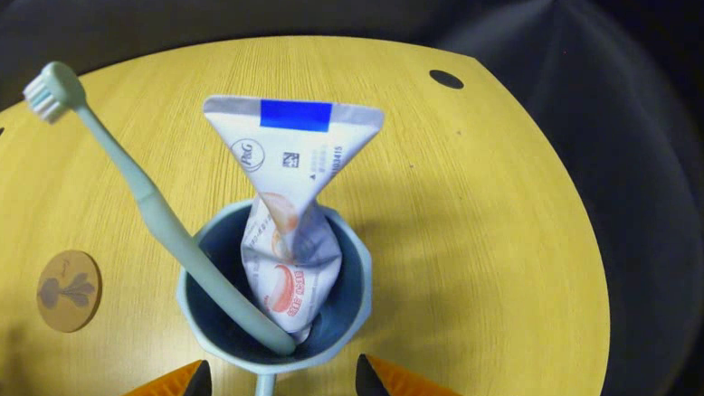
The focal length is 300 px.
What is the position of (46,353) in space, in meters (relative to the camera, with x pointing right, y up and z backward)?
(-0.258, -0.145, -0.104)

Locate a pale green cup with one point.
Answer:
(354,307)

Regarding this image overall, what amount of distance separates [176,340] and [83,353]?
0.094 metres

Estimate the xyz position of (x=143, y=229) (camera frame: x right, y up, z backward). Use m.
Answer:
(-0.172, -0.024, -0.196)

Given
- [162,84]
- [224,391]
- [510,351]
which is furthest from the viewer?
[162,84]

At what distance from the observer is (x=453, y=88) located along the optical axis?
1.313 feet

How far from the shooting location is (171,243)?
0.264 ft

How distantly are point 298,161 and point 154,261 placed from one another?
0.182 meters

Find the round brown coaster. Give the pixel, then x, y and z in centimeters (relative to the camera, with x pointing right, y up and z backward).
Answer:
(68,289), at (-23.6, -7.9, -14.4)

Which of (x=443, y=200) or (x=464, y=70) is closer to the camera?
(x=443, y=200)

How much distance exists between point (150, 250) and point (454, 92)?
44.2cm

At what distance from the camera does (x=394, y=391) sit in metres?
0.097

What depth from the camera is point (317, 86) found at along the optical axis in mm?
332

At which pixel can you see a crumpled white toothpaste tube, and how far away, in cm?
(288, 209), 8.7 cm

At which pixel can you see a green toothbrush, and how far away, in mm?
(135,182), 77 mm

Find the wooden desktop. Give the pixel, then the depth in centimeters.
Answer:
[497,254], 24.8 centimeters

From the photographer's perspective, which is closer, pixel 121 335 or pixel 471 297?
pixel 121 335

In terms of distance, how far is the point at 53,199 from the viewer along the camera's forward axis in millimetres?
187

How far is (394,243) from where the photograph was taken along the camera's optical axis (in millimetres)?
231

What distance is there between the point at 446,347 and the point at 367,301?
147mm

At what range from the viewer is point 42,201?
0.181 meters

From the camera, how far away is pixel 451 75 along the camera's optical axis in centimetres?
42.7
